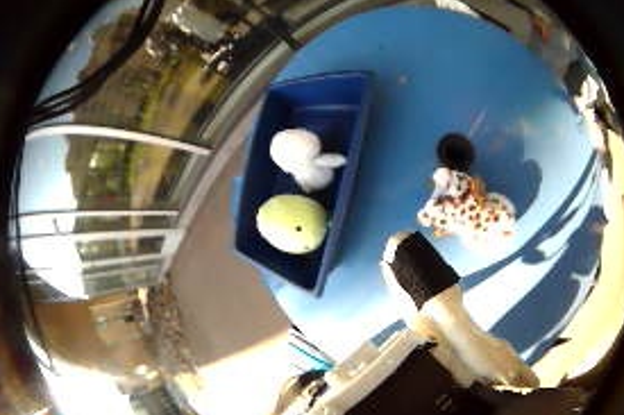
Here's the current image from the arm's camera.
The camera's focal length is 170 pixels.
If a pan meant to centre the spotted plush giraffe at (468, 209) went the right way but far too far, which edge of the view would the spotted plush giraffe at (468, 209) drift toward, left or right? left
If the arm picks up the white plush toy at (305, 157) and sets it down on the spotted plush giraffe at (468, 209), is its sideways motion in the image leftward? no
